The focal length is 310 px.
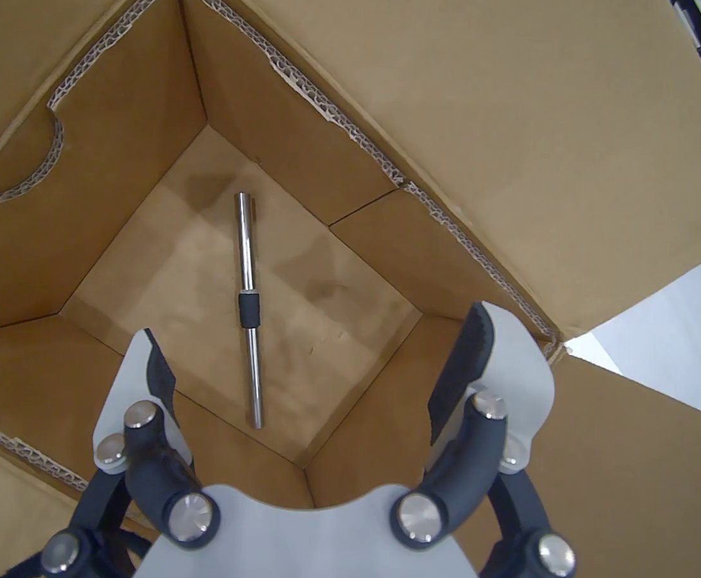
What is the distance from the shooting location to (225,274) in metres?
0.282

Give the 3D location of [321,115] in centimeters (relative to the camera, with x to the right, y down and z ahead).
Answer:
(-1.6, -9.0, 16.0)

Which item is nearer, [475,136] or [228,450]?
[475,136]

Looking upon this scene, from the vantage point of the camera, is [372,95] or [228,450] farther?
[228,450]

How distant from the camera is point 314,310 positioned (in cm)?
31.1

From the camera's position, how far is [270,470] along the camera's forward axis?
27.6cm

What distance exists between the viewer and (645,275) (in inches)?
6.78

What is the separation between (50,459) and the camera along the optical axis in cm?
13.1

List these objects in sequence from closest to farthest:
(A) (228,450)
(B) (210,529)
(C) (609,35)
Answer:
1. (B) (210,529)
2. (C) (609,35)
3. (A) (228,450)

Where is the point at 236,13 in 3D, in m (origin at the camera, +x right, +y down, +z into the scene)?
(-0.054, -0.131, 0.137)

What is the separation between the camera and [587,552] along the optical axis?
141 mm

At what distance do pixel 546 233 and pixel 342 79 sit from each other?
12.9 centimetres

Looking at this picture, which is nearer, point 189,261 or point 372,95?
point 372,95

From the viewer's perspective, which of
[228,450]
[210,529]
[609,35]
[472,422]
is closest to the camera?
[210,529]

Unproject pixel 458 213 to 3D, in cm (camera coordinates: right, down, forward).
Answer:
(5.6, -3.7, 16.6)

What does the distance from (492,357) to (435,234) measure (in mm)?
115

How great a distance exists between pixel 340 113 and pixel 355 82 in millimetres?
16

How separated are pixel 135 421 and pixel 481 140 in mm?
175

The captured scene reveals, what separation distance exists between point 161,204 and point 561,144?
11.64 inches

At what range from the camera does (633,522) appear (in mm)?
137

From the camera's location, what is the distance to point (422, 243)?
210 mm

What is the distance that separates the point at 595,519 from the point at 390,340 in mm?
214

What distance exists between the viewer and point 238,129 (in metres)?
0.240
